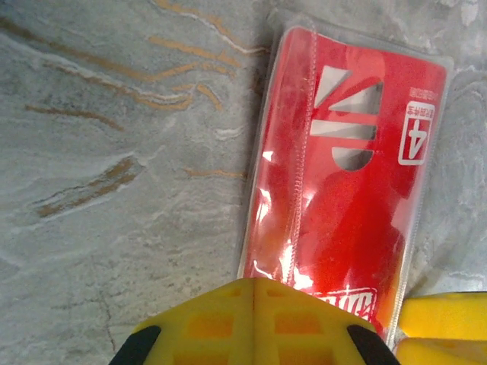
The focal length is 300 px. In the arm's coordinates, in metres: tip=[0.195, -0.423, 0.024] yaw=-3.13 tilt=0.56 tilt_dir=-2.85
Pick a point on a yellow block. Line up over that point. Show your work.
Yellow block: pixel (453, 315)
Where the gripper would land: (241, 284)
Error right in the picture ≈ 0.108 m
Error up in the picture ≈ -0.046 m
Picture right, in the arm's axes = (cos(yaw), sin(yaw)) = (cos(-3.13), sin(-3.13)) = (-1.000, -0.012)
Picture up, in the arm's axes = (-sin(yaw), cos(yaw)) = (0.012, -1.000)
Move = error right · picture right + error up · picture up = 0.108 · (-1.000, -0.012) + (-0.046) · (0.012, -1.000) = (-0.109, 0.045) m
Target = tip + move = (0.195, -0.423) + (-0.109, 0.045) = (0.086, -0.378) m
Length of the move = √((-0.109)² + 0.045²) = 0.118 m
Lined up before moving (within 0.02 m)? 0.118 ≥ 0.02, so no
